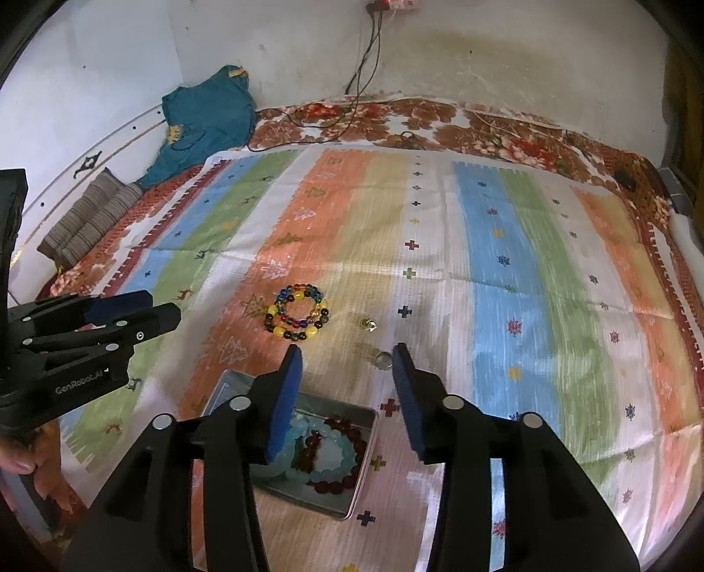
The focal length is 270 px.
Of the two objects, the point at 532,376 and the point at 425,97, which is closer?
the point at 532,376

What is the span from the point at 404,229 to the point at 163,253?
17.77 inches

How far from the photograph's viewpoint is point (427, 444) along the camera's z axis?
0.216 ft

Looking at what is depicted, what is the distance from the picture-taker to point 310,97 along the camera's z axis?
2.734ft

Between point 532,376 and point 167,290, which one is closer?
point 532,376

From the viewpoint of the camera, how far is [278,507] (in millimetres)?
181

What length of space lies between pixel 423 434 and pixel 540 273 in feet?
1.237

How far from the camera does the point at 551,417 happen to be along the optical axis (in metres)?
0.208

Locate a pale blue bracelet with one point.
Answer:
(332, 448)

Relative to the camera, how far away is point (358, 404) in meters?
0.254

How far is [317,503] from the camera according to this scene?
185mm

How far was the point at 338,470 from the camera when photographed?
207 millimetres

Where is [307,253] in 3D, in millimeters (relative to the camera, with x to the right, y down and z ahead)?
(-66, -52, 396)

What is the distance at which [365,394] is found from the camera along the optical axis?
260 millimetres

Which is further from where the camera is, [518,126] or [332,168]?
[518,126]

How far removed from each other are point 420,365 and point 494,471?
14.1 cm

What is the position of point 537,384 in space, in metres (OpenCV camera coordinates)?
(0.208, 0.108, 0.237)

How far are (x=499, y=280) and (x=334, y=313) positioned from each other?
22.7 centimetres

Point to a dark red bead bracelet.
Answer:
(347, 479)
